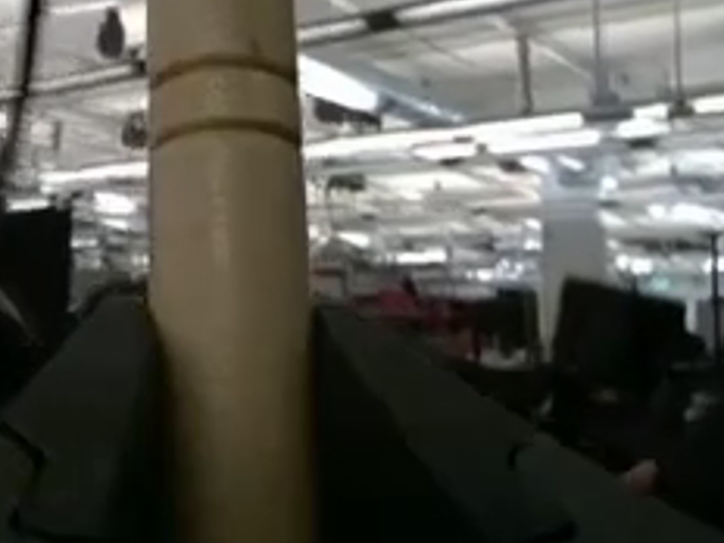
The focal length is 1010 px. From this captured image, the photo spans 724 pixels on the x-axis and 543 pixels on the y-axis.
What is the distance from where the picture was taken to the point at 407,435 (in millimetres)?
78

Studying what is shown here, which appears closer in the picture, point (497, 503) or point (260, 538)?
point (497, 503)

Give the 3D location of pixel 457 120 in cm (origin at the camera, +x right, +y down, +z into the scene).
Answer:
(44.0, -74.0, 507.1)

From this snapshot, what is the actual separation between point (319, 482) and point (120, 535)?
0.03m

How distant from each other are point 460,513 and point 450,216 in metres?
5.10

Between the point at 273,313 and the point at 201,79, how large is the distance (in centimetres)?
2.6

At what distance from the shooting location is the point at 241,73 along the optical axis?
0.10m

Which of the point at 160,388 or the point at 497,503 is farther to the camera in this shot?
the point at 160,388

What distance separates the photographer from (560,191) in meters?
5.21

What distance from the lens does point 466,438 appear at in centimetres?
7.8

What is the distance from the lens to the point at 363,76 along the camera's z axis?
5013 millimetres

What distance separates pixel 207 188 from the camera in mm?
99

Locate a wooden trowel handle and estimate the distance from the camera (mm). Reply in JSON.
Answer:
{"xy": [223, 223], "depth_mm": 98}

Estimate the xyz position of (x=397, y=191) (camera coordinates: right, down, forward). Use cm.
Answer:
(15.6, -39.6, 510.5)

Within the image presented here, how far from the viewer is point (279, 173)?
103 mm

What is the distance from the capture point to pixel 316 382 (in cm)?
9.6
